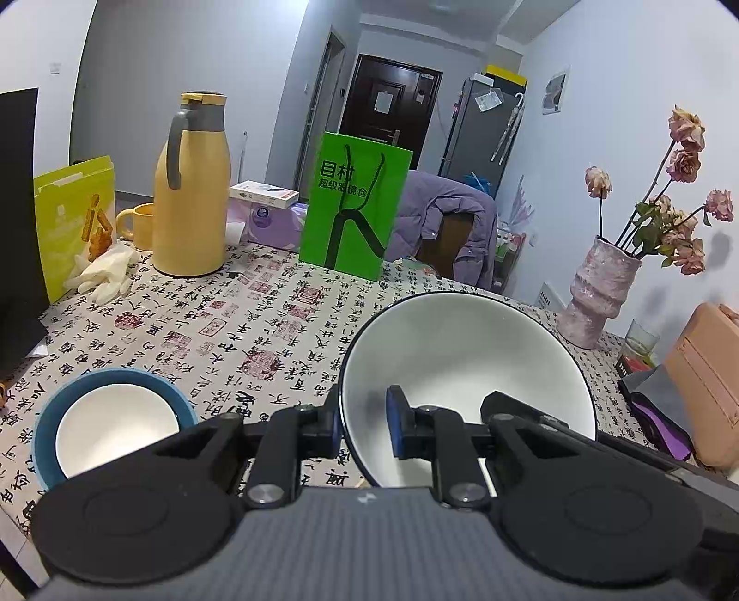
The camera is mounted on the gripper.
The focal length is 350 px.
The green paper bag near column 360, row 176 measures 17.6 centimeters across.
